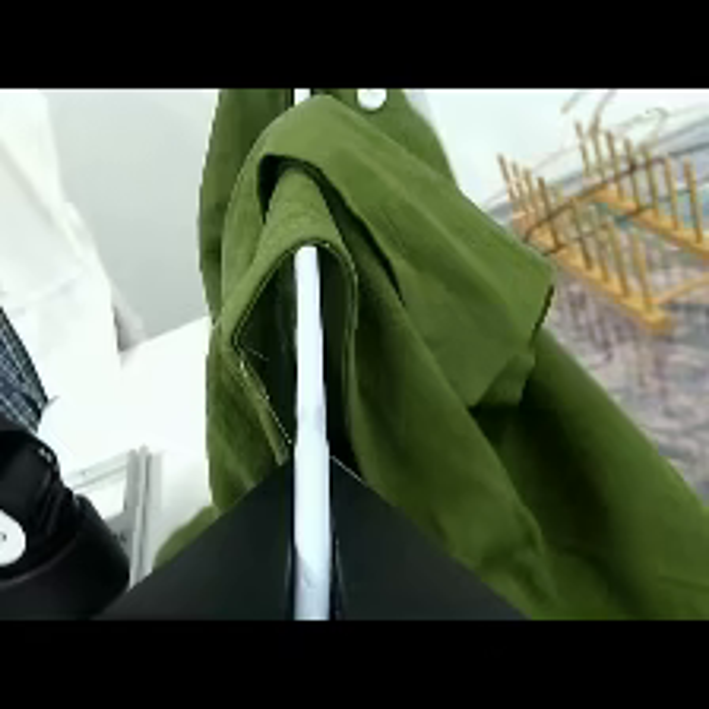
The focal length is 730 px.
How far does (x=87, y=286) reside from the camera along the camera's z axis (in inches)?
37.20

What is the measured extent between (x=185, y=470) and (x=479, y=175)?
22.57 inches

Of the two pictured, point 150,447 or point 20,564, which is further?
point 150,447

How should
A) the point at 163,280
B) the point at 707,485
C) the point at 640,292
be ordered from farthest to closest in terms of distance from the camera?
1. the point at 163,280
2. the point at 640,292
3. the point at 707,485

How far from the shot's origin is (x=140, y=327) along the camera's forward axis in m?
1.07

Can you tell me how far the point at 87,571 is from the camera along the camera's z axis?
0.64 meters

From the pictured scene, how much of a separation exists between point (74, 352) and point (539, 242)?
0.63m

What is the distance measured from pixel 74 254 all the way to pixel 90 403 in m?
0.23

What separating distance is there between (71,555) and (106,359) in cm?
42.5

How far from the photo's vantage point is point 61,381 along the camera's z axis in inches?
39.22

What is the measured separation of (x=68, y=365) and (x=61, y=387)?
0.109 feet

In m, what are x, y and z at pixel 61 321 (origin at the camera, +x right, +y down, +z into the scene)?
(-0.324, -0.094, 0.958)

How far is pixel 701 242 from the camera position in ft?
2.55

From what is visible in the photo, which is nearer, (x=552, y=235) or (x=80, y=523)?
(x=80, y=523)

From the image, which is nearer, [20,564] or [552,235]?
[20,564]

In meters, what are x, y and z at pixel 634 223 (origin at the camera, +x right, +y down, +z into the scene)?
(0.393, -0.204, 0.874)

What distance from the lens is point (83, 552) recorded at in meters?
0.64

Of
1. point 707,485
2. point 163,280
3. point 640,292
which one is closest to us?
point 707,485

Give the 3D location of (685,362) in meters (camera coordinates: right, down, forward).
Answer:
(0.336, -0.027, 0.647)

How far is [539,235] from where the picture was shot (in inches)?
36.00

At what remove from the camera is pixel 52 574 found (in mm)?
618

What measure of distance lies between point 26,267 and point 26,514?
408mm

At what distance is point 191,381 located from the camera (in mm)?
977
